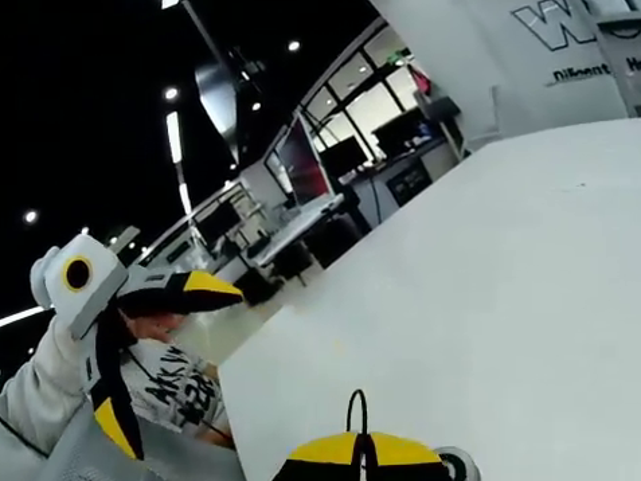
Question: How much distance separates the camera from the spot at (379, 93)?
Answer: roughly 297.7 cm

Question: Distance between the spot at (178, 409) and the spot at (398, 434) please
Answer: roughly 63.2 cm

Question: Depth reading at the spot at (178, 409)?
Answer: roughly 55.9 cm

Question: How far do you reckon the spot at (308, 148) is from the spot at (469, 402)?
Answer: roughly 64.0 cm

Question: I wonder if the spot at (325, 137) is further away from the camera than the spot at (469, 402). True or false?
Answer: true

